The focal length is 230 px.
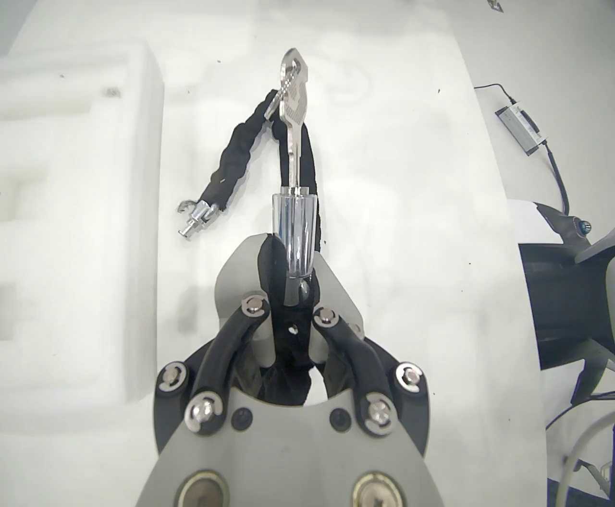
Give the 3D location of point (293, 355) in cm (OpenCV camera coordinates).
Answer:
(0.0, 5.0, 11.9)

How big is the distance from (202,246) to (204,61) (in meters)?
0.218

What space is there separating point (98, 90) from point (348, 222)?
25.6 centimetres

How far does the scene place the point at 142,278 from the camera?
0.174 m

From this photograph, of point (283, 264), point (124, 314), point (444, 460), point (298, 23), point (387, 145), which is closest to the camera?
point (283, 264)

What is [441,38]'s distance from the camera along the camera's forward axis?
12.45 inches

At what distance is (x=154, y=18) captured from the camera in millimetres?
252

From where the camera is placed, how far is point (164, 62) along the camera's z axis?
9.44 inches

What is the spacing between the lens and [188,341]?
0.184 m

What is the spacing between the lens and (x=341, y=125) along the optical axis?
0.254 m

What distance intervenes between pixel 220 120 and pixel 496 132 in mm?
1570

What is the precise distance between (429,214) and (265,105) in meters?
0.206

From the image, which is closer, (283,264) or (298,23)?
(283,264)

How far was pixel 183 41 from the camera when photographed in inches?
9.82

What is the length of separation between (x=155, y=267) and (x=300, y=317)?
0.145 metres

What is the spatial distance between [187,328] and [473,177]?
1.143 ft

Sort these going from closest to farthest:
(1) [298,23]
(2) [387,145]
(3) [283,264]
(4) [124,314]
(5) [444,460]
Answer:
1. (3) [283,264]
2. (4) [124,314]
3. (5) [444,460]
4. (2) [387,145]
5. (1) [298,23]

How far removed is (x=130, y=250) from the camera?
163 millimetres

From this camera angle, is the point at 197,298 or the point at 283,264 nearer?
the point at 283,264

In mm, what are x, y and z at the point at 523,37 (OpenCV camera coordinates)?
(1706, -1637, 1439)

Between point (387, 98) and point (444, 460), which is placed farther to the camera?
point (387, 98)

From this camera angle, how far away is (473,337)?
217 millimetres

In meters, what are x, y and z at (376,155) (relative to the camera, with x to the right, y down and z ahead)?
(0.092, -0.113, 0.251)
